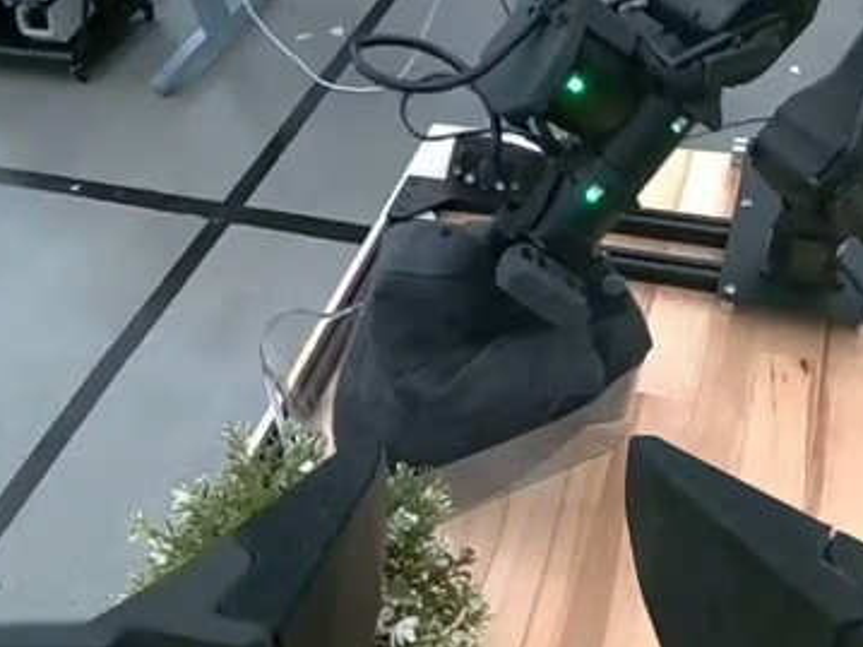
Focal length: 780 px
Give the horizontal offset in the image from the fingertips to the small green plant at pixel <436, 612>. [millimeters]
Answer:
The lateral shift required before the jaws line up with the small green plant at pixel <436, 612> is 12 millimeters left.
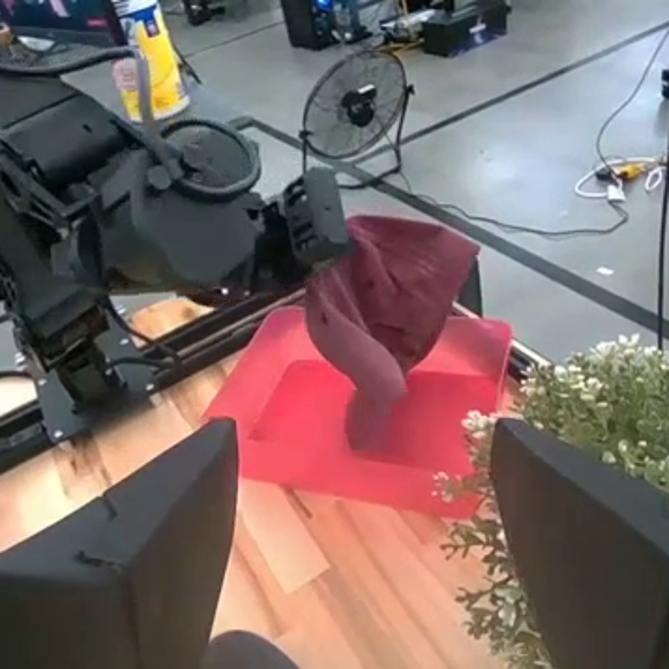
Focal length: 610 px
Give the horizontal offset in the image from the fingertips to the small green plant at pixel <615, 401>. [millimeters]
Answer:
The lateral shift required before the jaws line up with the small green plant at pixel <615, 401> is 139 millimeters right.
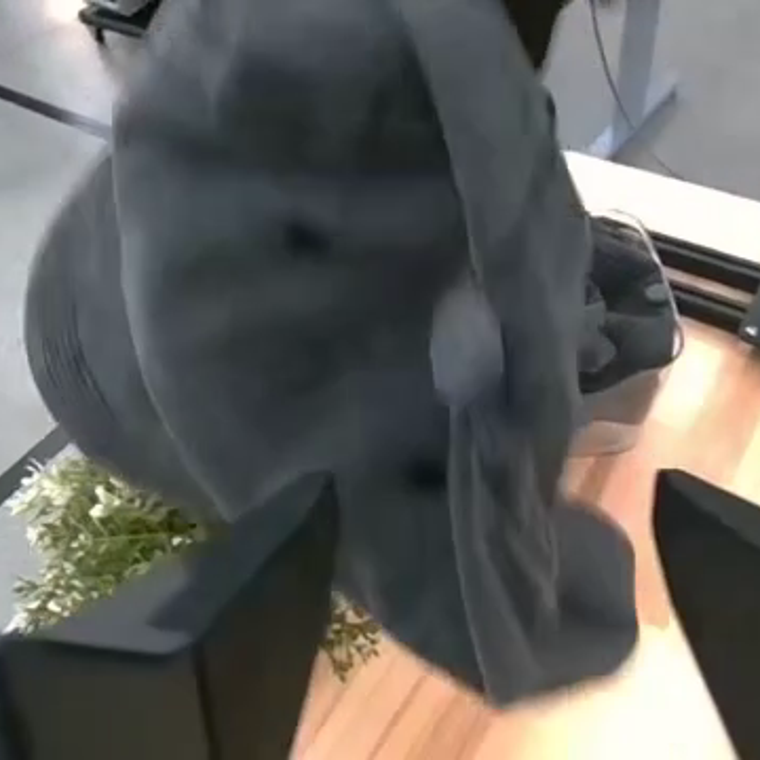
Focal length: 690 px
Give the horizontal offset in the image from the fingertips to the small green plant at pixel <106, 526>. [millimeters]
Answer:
The lateral shift required before the jaws line up with the small green plant at pixel <106, 526> is 151 millimeters left.
